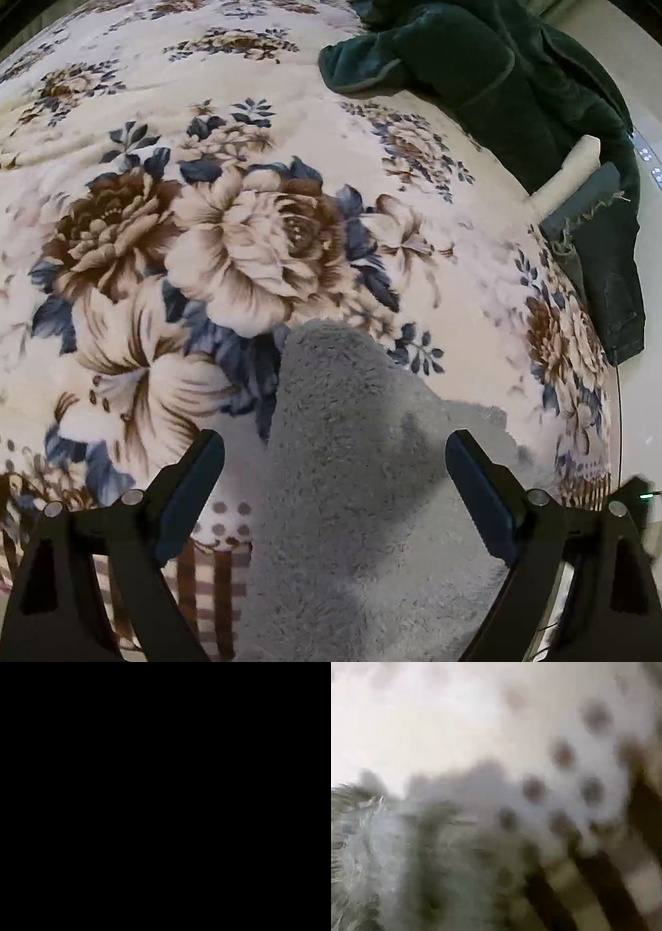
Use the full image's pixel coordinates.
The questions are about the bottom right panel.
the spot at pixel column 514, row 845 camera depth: 6.3 in
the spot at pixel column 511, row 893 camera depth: 6.3 in
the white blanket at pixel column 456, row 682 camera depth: 6.8 in
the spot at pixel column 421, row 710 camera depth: 7.5 in
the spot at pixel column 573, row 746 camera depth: 5.4 in
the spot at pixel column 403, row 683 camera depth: 7.8 in
